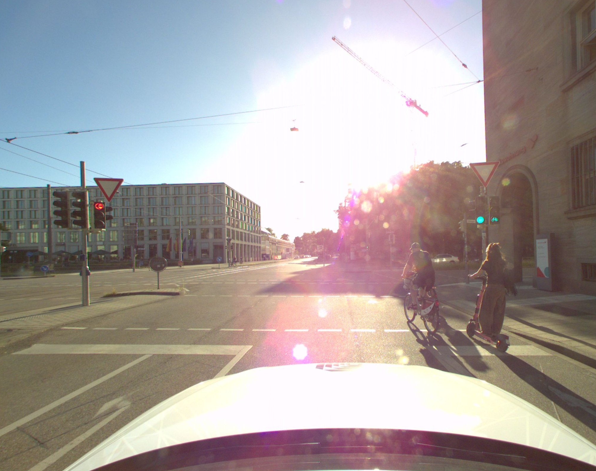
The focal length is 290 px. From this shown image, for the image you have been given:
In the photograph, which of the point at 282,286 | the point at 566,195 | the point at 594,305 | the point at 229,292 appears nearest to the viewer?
the point at 594,305

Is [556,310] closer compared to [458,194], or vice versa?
[556,310]

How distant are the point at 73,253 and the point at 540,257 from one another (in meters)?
104

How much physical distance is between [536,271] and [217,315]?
36.1 ft

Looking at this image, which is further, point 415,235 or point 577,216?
point 415,235

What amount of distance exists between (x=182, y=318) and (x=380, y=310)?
5.19 metres

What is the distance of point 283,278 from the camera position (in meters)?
19.6

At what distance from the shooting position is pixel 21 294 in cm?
1488

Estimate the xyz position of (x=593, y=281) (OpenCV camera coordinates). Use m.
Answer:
(8.63, 1.31, 7.27)

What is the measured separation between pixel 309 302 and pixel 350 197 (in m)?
43.5

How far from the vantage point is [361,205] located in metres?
45.9

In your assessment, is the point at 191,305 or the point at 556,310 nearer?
the point at 556,310

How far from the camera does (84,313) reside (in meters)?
8.57

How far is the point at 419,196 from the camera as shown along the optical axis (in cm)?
4172

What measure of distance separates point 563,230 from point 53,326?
1442 centimetres

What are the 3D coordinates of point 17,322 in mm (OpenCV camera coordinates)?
(-6495, 2047, 7591)

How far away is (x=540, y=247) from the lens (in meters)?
9.03

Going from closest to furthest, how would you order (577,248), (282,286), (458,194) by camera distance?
1. (577,248)
2. (282,286)
3. (458,194)

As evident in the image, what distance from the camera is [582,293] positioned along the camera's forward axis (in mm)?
7511

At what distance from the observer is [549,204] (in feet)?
29.8

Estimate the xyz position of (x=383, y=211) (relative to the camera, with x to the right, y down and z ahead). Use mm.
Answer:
(14126, -3766, 45449)

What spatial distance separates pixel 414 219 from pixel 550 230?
104 feet

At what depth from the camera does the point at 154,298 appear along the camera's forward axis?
11.2 m
